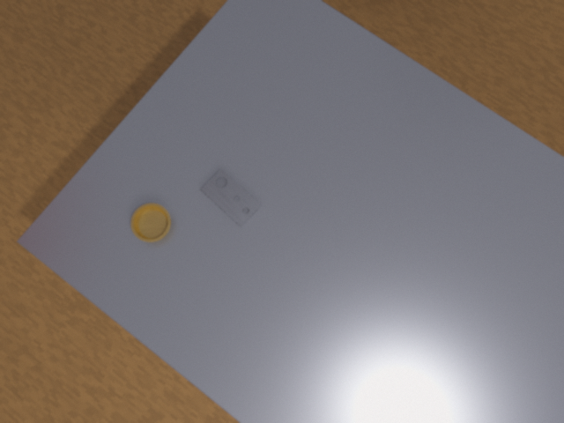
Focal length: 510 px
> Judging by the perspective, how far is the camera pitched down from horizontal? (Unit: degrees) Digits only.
77
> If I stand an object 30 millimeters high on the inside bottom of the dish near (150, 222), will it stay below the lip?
nope
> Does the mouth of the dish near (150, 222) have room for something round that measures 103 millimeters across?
nope
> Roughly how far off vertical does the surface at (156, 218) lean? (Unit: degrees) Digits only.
90
